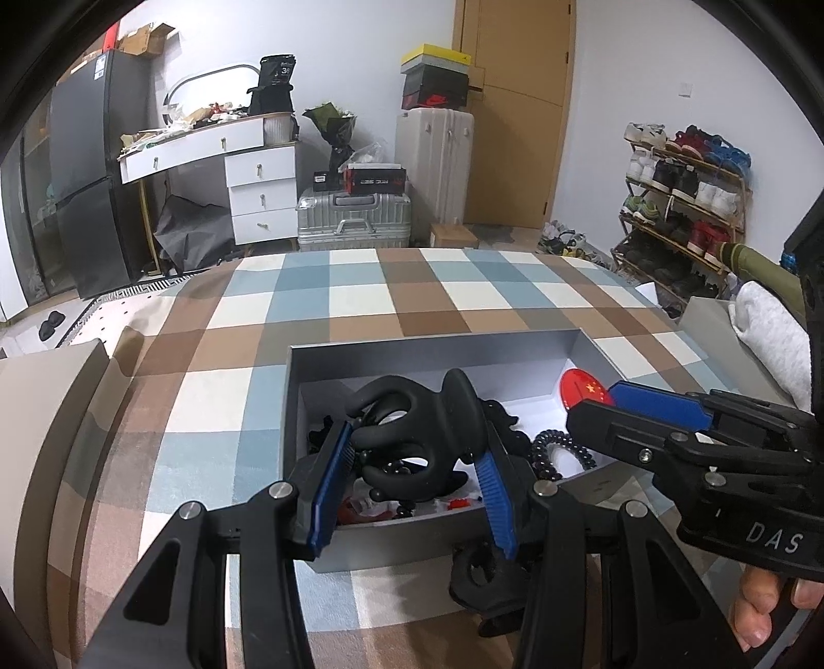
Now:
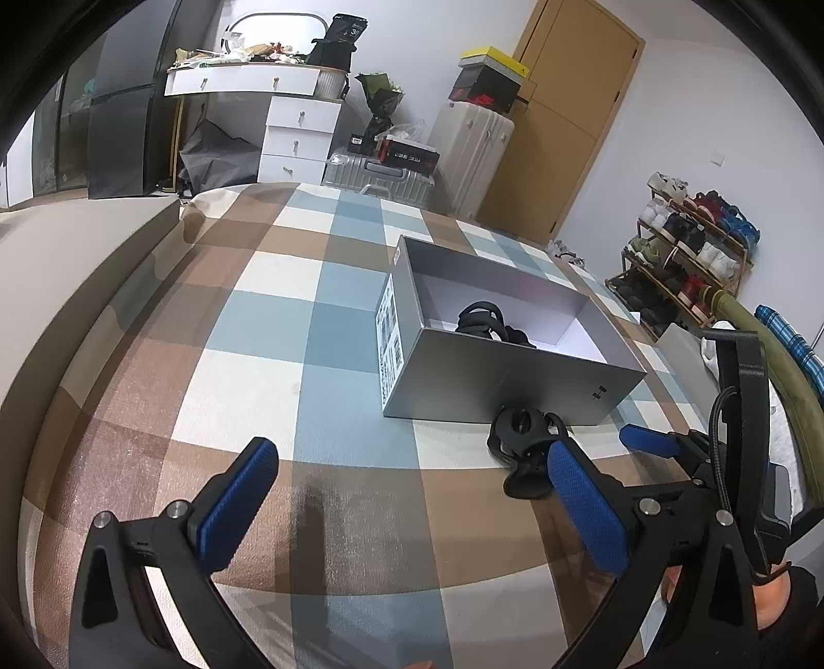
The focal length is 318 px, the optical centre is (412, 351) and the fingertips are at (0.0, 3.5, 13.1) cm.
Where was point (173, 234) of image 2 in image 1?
[106, 379]
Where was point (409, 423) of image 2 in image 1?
[347, 576]
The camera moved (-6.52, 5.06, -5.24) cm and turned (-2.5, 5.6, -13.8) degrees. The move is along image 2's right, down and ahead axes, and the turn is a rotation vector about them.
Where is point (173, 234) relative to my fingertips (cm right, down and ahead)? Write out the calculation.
Match in image 1: (106, 379)
Lens distortion: too large to triangulate
Depth by eye ≈ 19.4 cm
Right of the camera ≈ -19.7 cm
Down from the camera ≈ -9.7 cm
From the fingertips = (right, down, depth) − fingertips = (-19.7, -9.7, 19.4) − (0.0, 3.5, 13.1) = (-19.7, -13.2, 6.3) cm
Between the fingers? no
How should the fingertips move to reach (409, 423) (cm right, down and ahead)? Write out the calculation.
Match in image 1: (347, 576)
Lens distortion: too large to triangulate
Depth by eye ≈ 17.4 cm
Right of the camera = (x − centre x) × depth ÷ focal length = (409 − 412) × 17.4 ÷ 318 = -0.2 cm
Down from the camera = (y − centre y) × depth ÷ focal length = (423 − 351) × 17.4 ÷ 318 = 3.9 cm
From the fingertips = (right, down, depth) − fingertips = (-0.2, 3.9, 17.4) − (0.0, 3.5, 13.1) = (-0.2, 0.4, 4.3) cm
Between the fingers? no
